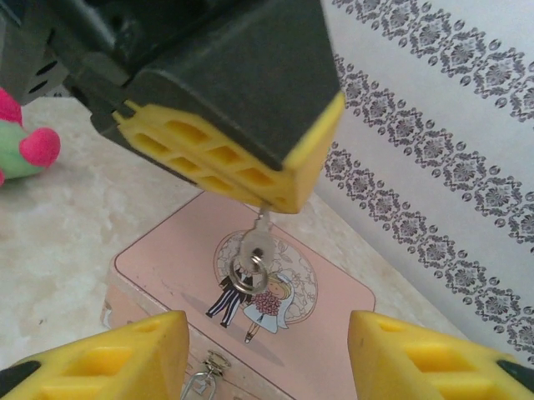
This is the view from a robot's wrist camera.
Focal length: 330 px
Measured from the fingertips in the gripper frame, the pink tin box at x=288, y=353 lies 1.8 centimetres right, 16.6 centimetres down and 12.8 centimetres forward.
The arm's lateral step to align the jaws with the pink-and-green soft toy is 27.0 centimetres left.
The fingertips would draw even with the pink-and-green soft toy after a forward move of 28.6 centimetres.
